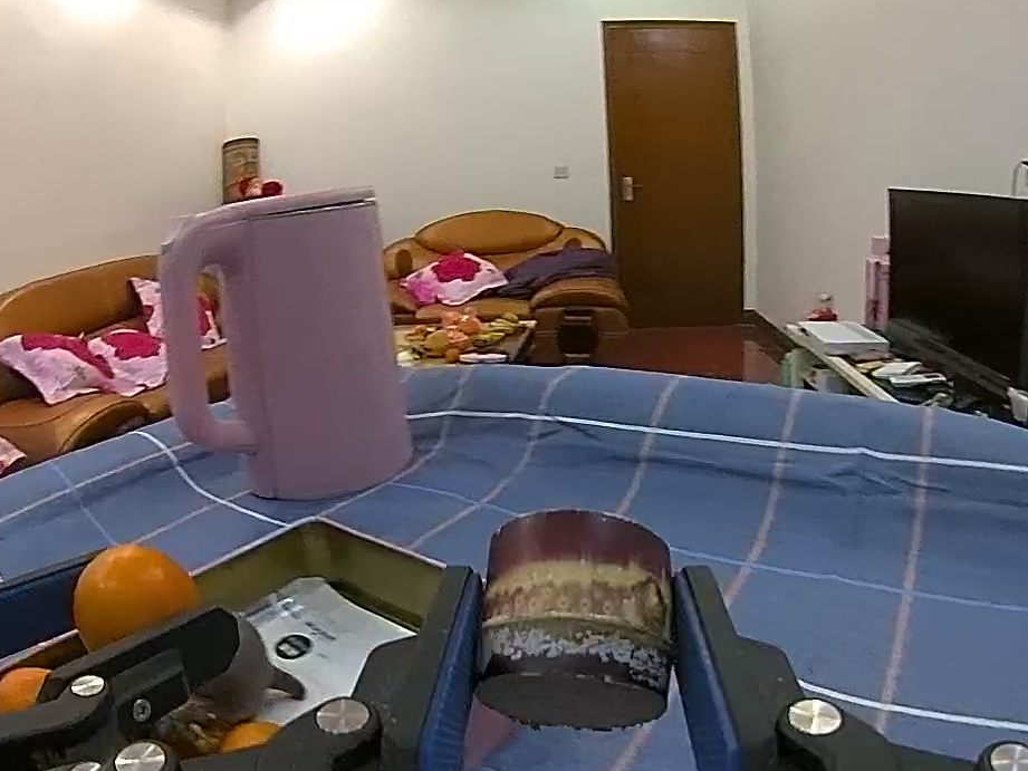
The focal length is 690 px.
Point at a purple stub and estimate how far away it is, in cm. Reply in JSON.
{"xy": [577, 644], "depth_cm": 9.9}
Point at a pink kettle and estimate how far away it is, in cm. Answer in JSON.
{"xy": [298, 261], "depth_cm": 42.9}
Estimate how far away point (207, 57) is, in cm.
371.4
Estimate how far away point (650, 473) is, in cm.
44.0
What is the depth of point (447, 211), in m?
4.295
